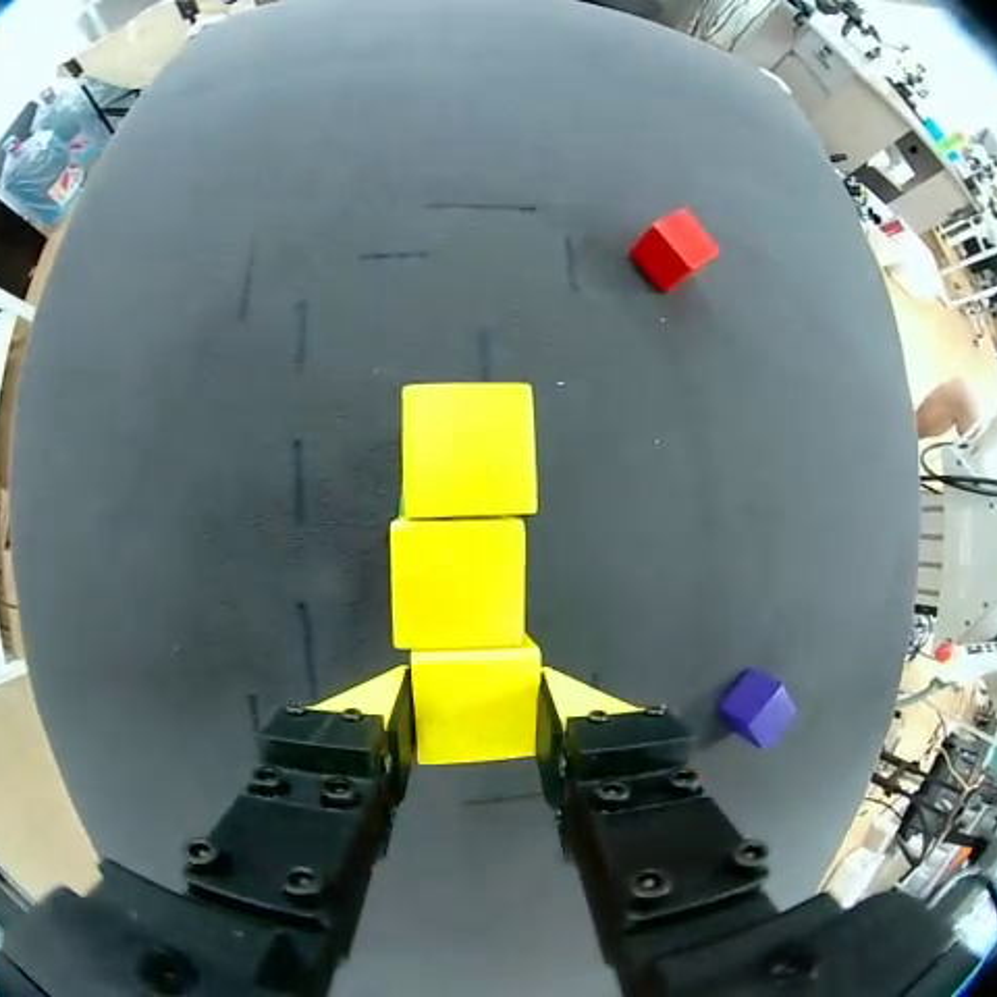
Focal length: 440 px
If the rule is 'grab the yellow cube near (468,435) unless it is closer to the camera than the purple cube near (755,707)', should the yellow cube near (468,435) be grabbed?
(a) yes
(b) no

b

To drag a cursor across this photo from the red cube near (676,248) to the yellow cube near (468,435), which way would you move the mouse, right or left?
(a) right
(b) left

b

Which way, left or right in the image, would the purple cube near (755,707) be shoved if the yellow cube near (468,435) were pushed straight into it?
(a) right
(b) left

a

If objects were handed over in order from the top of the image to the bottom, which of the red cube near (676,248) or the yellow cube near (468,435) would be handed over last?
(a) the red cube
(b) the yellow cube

b

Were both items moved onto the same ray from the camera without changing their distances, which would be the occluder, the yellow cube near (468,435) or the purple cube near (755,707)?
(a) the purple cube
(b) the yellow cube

b

